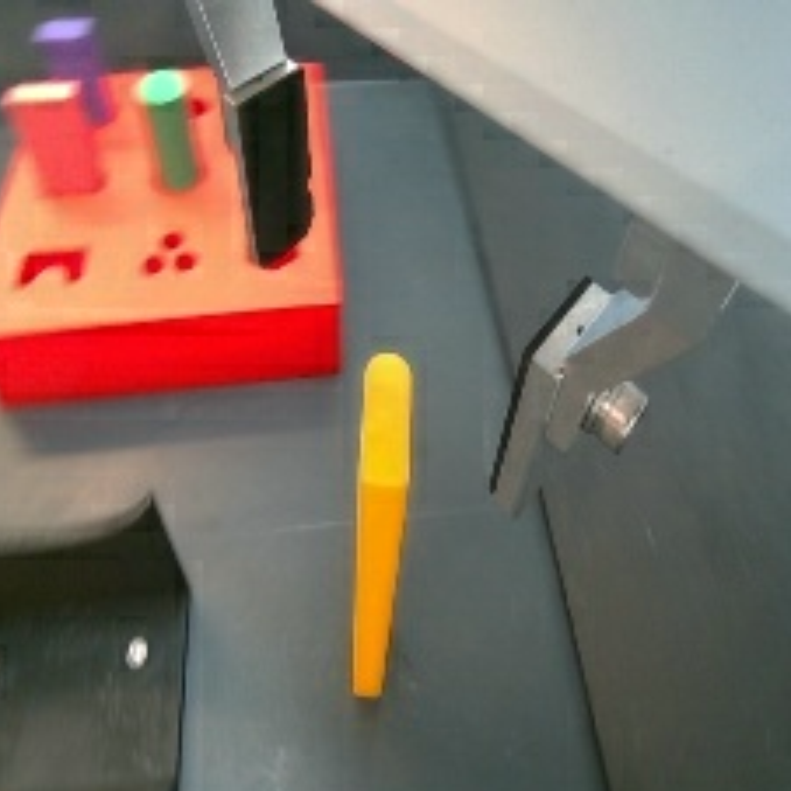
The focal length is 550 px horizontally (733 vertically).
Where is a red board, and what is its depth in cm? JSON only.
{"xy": [134, 285], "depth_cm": 34.1}
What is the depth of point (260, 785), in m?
0.261
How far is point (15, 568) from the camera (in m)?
0.260
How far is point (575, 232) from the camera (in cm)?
36.1
